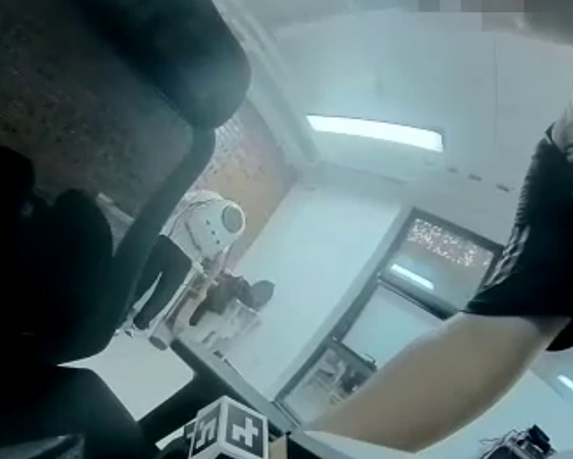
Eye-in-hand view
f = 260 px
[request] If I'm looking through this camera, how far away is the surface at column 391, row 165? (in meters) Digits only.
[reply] 3.026
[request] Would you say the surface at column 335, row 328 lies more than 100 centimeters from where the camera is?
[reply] yes
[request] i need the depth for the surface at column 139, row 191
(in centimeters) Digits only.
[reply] 39.4
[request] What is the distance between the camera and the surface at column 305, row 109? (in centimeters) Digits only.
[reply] 287.6
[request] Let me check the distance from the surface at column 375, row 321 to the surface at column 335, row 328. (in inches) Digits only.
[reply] 16.5
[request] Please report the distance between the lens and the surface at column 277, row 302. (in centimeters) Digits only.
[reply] 279.1
